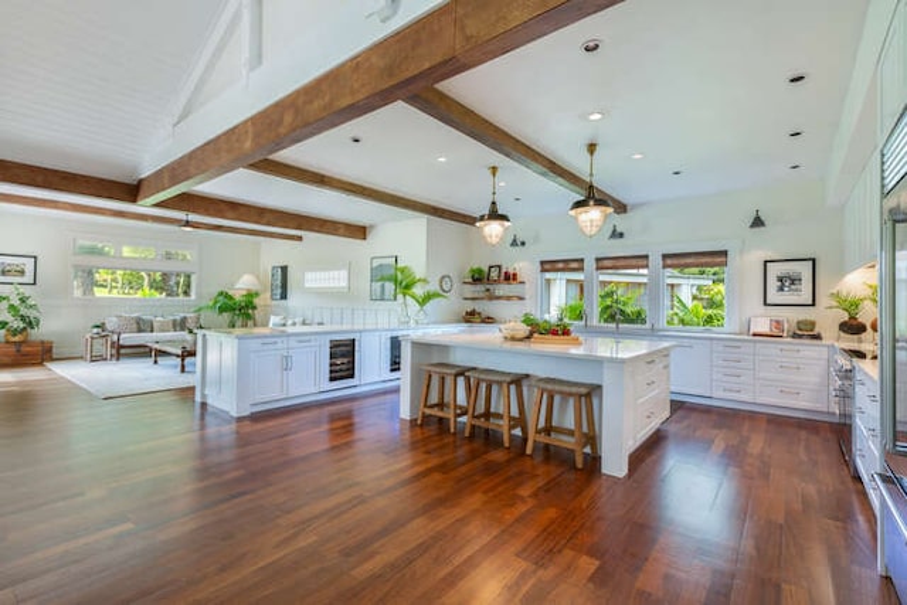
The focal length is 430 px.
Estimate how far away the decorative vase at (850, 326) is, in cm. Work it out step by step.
Opposite edges: (838, 327), (866, 327)
True span ≈ 29.3 cm
Span in the image = 866 - 838 = 28 px
Depth = focal length × true span / span in the image = 430 × 29.3 / 28 = 450.0 cm
